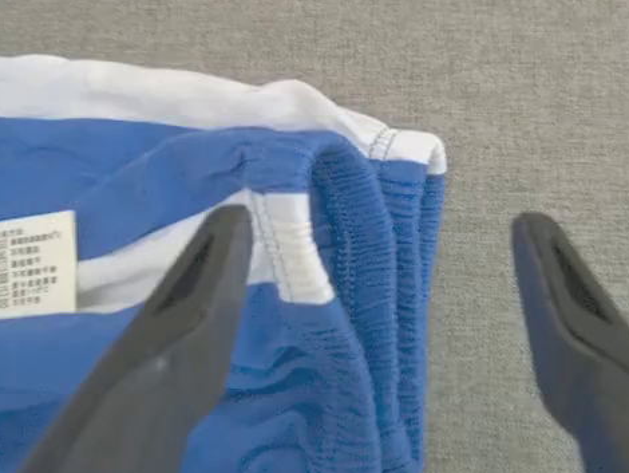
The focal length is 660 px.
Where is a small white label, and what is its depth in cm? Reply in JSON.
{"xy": [28, 244], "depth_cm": 17.4}
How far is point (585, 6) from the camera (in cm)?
21.3
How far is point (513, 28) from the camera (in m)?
0.212
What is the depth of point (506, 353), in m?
0.184
